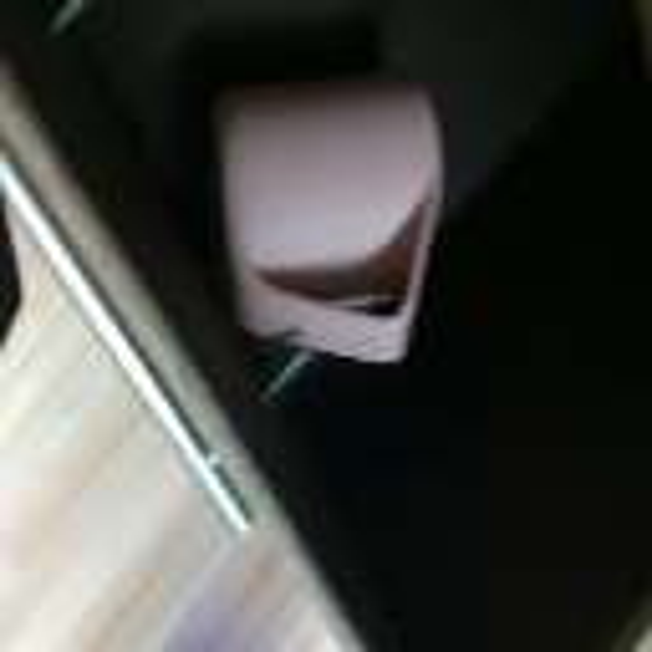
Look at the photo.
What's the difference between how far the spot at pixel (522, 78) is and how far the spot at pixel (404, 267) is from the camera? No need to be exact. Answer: 11 centimeters
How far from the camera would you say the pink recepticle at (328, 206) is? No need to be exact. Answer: 27 centimeters
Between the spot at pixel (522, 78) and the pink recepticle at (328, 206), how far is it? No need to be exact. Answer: 18 centimeters
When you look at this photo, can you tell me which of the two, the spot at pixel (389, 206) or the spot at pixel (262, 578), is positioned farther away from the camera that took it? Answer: the spot at pixel (262, 578)
